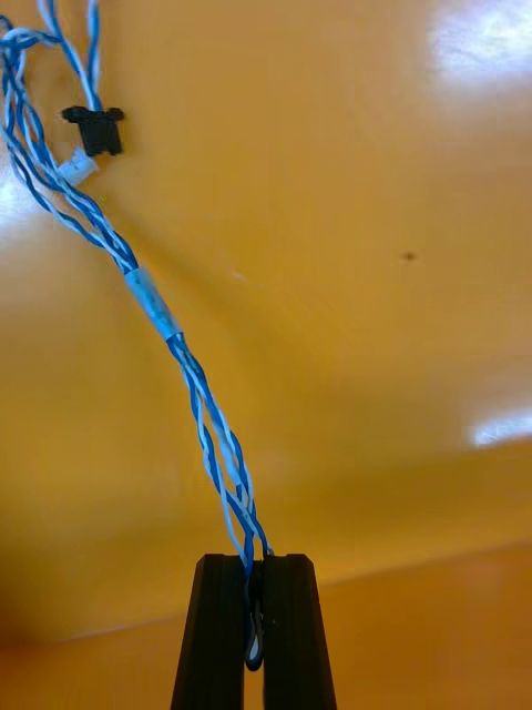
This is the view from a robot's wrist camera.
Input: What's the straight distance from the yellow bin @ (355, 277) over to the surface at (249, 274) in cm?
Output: 3.0 centimetres
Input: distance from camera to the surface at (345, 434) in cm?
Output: 14.3 centimetres
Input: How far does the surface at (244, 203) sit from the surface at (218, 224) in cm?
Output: 0.9 centimetres
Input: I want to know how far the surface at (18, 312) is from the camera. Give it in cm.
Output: 12.7 centimetres
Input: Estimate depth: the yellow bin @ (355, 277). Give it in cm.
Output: 12.6 centimetres
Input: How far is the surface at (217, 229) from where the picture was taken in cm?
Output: 12.0 centimetres
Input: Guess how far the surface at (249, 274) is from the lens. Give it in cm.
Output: 12.5 centimetres
